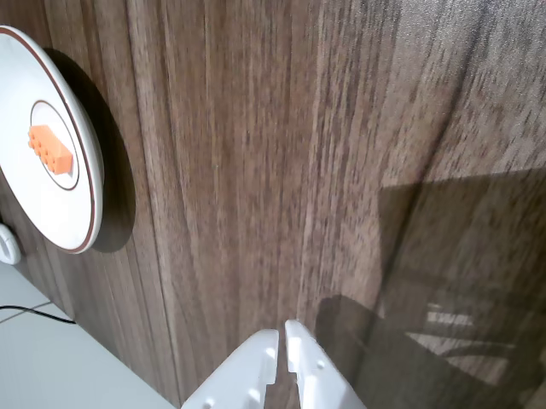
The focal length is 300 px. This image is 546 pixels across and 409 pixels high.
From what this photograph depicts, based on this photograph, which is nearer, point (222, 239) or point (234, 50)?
point (234, 50)

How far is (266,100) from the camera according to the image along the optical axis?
0.115 m

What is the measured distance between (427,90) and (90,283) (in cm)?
32.3

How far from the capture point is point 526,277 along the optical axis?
0.084 m

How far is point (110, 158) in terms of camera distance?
197 mm

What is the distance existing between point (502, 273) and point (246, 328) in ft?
0.405

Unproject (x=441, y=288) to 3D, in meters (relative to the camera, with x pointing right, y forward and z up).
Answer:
(0.065, 0.100, -0.022)

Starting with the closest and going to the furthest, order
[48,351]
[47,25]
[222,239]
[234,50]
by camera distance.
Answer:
[234,50] < [222,239] < [47,25] < [48,351]

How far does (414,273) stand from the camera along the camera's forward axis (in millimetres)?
104

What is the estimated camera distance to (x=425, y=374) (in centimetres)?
11.4

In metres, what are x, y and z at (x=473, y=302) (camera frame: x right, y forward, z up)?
(0.072, 0.095, -0.026)

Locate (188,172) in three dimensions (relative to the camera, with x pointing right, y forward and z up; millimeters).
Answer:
(-32, 156, 27)

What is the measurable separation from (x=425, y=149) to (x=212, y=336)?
16.7cm

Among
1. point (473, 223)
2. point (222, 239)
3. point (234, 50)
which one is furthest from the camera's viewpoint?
point (222, 239)

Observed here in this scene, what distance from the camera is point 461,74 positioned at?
0.078 meters

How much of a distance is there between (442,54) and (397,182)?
0.037 metres

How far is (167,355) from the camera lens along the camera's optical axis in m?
0.255

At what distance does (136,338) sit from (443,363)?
0.842 feet

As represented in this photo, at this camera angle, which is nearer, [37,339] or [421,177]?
[421,177]

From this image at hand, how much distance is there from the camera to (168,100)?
0.147 metres

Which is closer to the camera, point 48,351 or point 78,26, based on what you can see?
point 78,26

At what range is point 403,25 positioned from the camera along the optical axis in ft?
0.269

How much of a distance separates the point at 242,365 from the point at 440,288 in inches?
2.78
